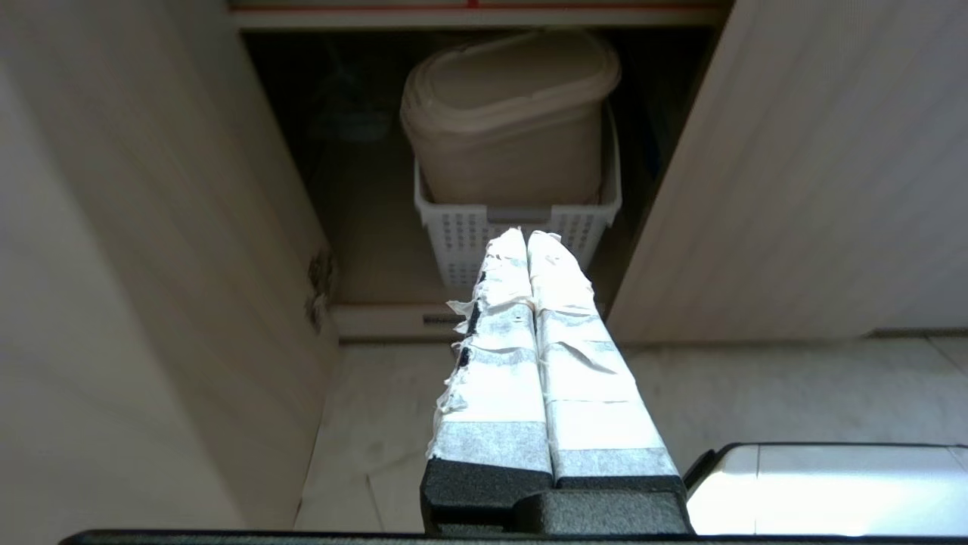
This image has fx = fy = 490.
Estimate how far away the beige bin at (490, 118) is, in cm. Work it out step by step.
Real size: about 23.1 cm
Edge pixels: (401, 118), (600, 118)
Size in the image = 600 - 401 = 199 px
Depth = focal length * real size / size in the image = 490 * 23.1 / 199 = 56.9 cm
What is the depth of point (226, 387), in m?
0.46
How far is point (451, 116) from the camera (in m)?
0.52
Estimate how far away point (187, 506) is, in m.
0.41
